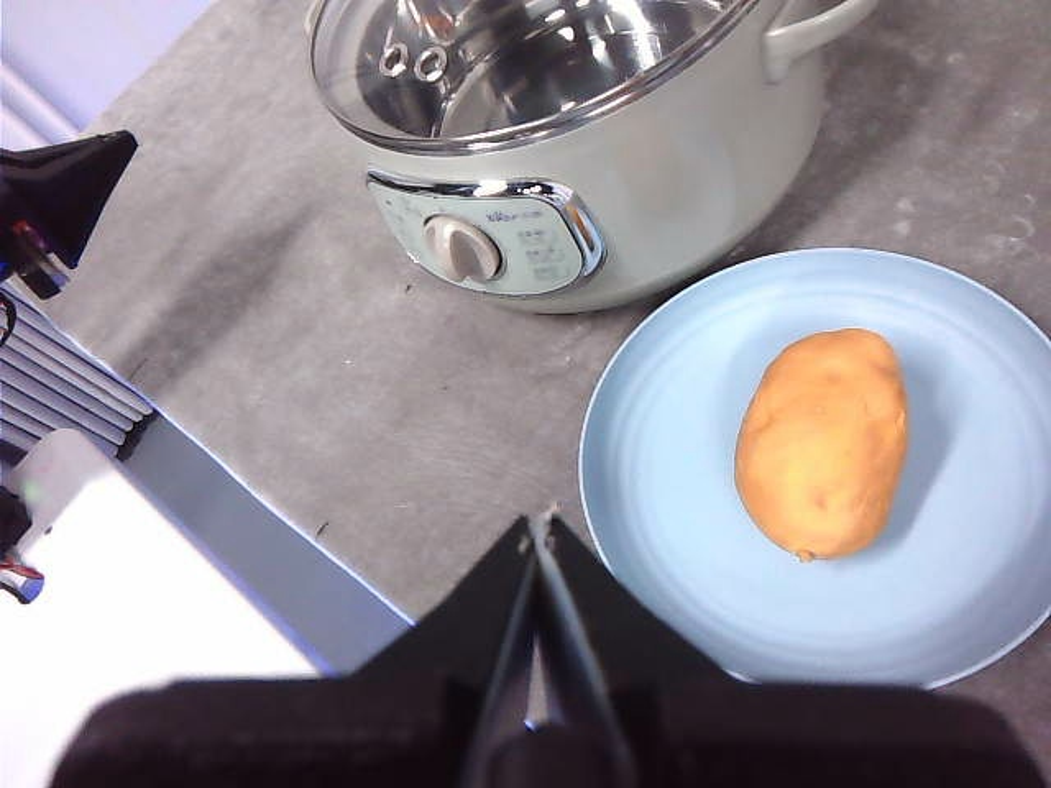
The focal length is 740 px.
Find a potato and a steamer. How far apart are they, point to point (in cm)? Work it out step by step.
Potato: at (821, 440), depth ≈ 26.9 cm
Steamer: at (657, 183), depth ≈ 31.7 cm
Offset in the image plane ≈ 11.9 cm
Depth offset = 31.7 - 26.9 = 4.8 cm
Straight-line distance = sqrt(offset in the image plane^2 + depth offset^2) = sqrt(11.9^2 + 4.8^2) = 12.8 cm
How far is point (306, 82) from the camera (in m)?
0.625
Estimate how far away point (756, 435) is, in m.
0.285
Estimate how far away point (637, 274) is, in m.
0.356
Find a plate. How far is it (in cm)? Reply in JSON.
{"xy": [674, 476], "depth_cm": 34.2}
